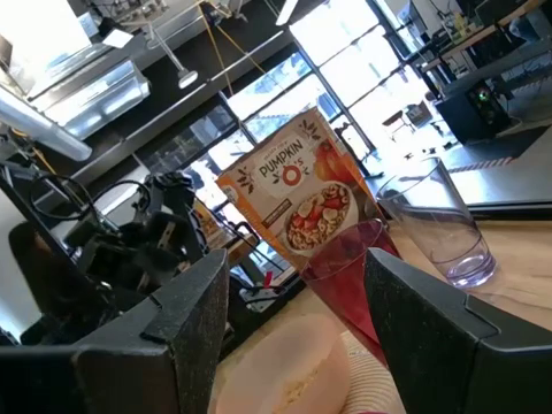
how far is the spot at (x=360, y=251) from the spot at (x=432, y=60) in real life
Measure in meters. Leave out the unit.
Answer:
3.86
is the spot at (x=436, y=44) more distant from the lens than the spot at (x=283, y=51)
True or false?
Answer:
false
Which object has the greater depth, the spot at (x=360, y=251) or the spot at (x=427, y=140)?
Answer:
spot at (x=427, y=140)
